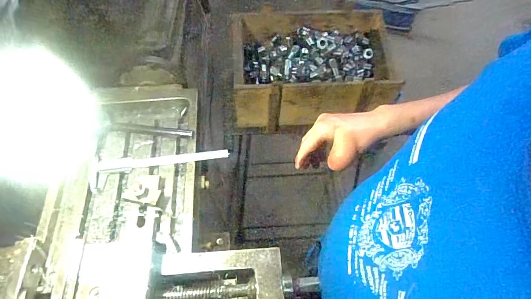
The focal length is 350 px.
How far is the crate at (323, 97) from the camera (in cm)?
82.1
